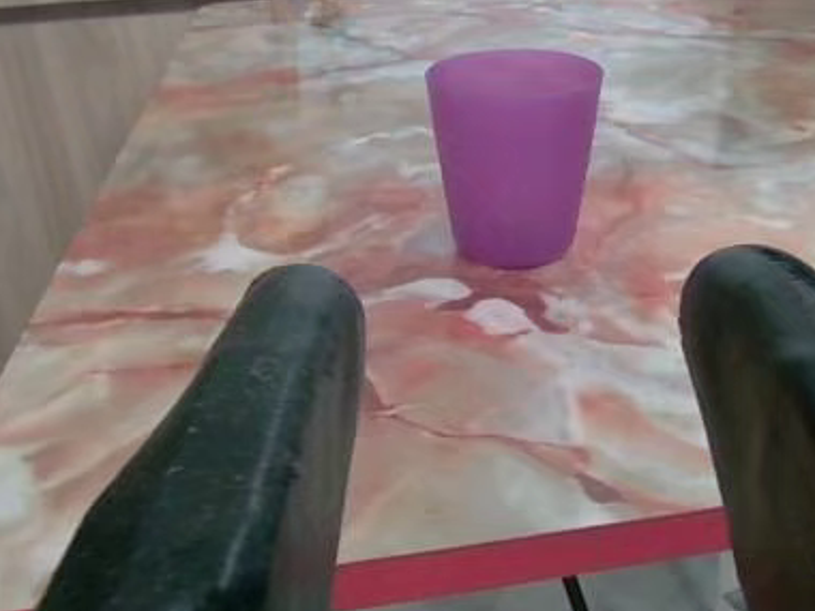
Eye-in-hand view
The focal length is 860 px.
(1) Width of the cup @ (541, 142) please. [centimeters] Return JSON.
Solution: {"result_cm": 6.3}
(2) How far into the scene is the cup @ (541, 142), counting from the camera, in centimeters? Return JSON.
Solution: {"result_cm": 34.8}
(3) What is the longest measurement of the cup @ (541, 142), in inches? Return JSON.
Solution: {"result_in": 3.9}
